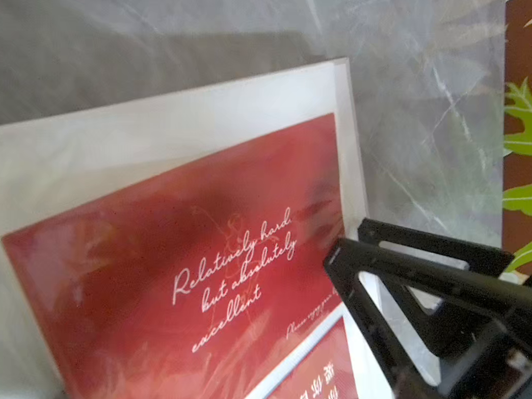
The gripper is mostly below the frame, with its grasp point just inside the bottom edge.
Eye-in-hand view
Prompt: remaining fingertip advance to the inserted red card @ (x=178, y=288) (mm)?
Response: approximately 32 millimetres

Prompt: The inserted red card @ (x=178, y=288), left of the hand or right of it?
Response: left

